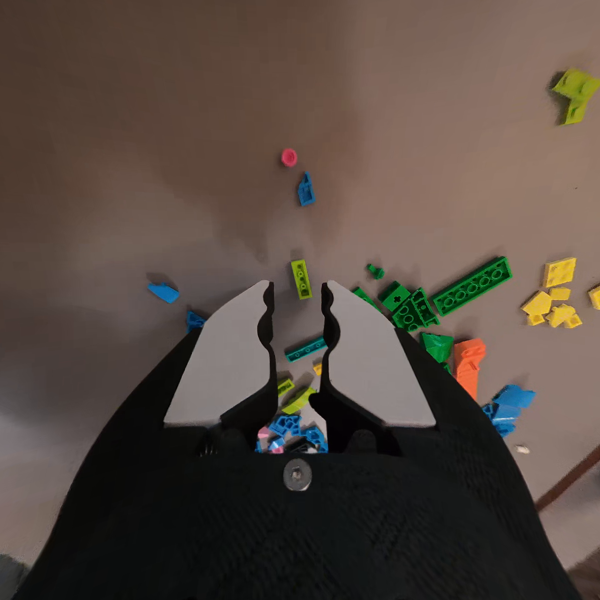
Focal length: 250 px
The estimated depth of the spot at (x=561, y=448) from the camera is 24.6 centimeters.
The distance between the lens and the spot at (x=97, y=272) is 14.4 centimeters.
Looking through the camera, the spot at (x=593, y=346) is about 19.3 centimeters away.
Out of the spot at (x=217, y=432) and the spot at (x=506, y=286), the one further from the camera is the spot at (x=506, y=286).
